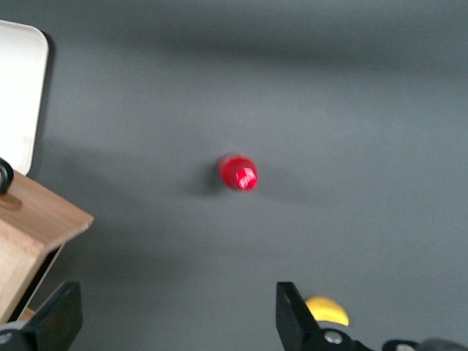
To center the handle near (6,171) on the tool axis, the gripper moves 18 centimeters to the left and 3 centimeters up.
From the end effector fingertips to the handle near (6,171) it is 26 centimeters.
